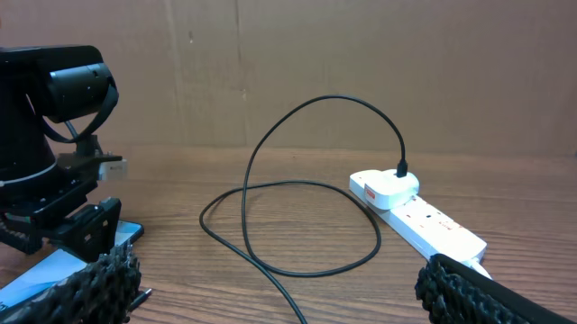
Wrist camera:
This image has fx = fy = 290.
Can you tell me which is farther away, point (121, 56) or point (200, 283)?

point (121, 56)

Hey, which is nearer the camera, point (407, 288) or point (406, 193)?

point (407, 288)

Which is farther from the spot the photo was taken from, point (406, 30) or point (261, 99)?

point (261, 99)

